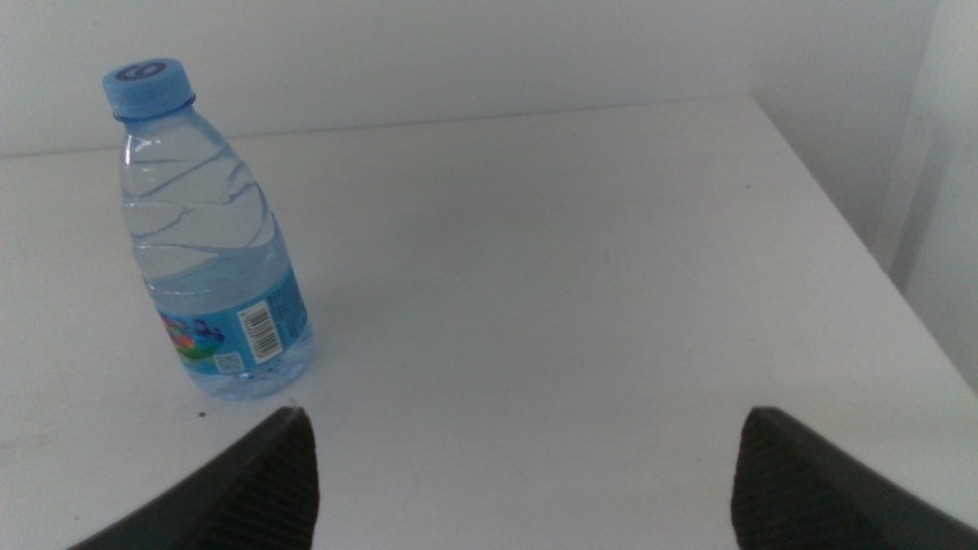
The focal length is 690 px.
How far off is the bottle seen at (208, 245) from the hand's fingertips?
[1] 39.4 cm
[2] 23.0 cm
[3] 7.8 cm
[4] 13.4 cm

[2] 23.0 cm

